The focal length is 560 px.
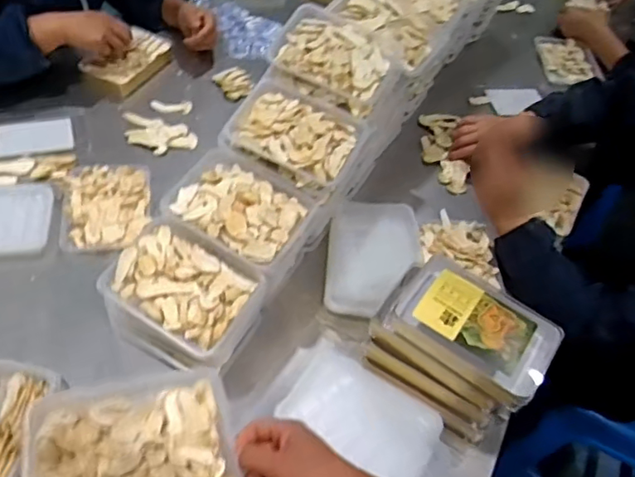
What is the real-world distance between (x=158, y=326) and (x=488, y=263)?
0.538m

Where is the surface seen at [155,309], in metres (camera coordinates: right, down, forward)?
(-0.203, 0.088, 0.690)

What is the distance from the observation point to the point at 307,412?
0.696 metres

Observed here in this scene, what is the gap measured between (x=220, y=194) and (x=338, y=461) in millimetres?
403

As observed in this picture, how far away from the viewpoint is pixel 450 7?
101.2cm

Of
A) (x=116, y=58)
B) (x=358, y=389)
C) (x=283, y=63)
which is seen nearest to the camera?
(x=358, y=389)

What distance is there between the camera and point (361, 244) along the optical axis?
897mm

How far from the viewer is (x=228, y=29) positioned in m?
1.320

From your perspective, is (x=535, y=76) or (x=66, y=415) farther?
(x=535, y=76)

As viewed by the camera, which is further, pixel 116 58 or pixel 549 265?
pixel 116 58

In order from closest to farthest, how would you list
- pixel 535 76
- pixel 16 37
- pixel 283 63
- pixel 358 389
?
pixel 358 389 < pixel 283 63 < pixel 16 37 < pixel 535 76

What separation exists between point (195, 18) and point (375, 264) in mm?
685

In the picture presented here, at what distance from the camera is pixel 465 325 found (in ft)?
2.199

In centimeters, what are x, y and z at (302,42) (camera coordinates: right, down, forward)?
(-2.4, -30.1, 86.2)

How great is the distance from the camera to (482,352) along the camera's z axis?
0.652 meters

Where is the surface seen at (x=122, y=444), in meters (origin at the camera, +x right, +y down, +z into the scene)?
(-0.179, 0.189, 0.504)

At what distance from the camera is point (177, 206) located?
2.455ft

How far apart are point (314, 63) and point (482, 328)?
45.6cm

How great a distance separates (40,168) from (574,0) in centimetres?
146.6

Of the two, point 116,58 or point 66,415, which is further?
point 116,58

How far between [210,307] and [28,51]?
665 millimetres

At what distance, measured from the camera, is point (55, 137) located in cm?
101.9

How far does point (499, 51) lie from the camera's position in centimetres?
152.9
